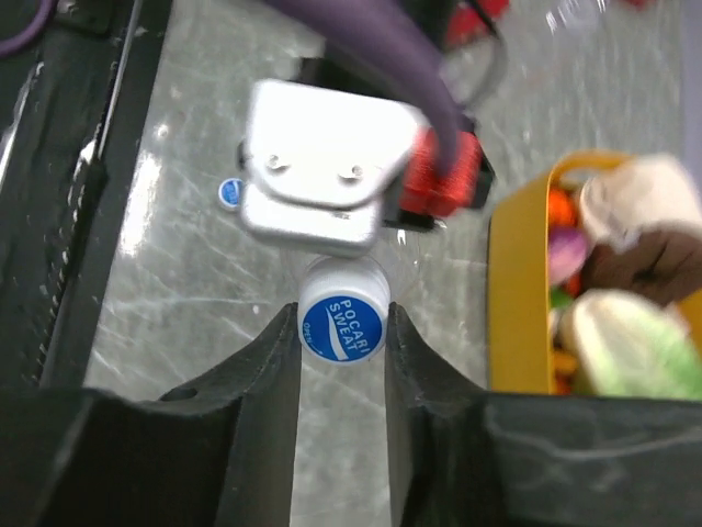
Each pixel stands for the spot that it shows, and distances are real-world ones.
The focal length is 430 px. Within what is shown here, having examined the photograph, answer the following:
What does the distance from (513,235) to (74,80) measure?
1.486 feet

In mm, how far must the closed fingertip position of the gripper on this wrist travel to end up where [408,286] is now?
328

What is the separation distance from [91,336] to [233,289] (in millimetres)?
128

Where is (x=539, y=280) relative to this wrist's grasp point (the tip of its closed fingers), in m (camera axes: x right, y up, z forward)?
(0.170, 0.001, 0.245)

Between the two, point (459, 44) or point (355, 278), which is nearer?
point (355, 278)

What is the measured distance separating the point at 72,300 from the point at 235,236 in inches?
5.96

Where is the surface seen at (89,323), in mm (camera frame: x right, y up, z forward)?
(-239, -55, 379)

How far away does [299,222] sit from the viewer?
0.121 meters

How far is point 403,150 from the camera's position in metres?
0.119

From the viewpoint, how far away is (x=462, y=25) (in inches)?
19.47

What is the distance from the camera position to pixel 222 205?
0.421 m

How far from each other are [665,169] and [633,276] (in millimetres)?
109

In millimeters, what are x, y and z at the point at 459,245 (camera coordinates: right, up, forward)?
(115, 18, 498)

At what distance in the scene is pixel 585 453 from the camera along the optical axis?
0.101 ft

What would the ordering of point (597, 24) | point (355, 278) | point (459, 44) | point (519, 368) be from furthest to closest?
1. point (597, 24)
2. point (459, 44)
3. point (519, 368)
4. point (355, 278)

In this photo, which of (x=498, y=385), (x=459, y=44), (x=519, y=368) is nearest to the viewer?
(x=519, y=368)

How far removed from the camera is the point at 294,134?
4.63 inches

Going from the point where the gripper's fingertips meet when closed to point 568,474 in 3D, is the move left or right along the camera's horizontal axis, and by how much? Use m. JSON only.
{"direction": "right", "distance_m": 0.020}

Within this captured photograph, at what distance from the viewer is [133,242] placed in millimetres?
397

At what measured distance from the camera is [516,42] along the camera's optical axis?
56.6cm

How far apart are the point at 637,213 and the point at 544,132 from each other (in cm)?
20.1

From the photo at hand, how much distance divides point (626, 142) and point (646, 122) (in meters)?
0.055

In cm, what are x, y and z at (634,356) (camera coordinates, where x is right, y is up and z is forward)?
(24.1, -8.3, 37.3)

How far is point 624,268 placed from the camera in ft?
1.354

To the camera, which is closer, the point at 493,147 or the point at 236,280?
the point at 236,280

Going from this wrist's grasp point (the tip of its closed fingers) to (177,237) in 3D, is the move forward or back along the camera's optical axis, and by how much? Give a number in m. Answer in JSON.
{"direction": "forward", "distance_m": 0.260}

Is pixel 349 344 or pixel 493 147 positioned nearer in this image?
pixel 349 344
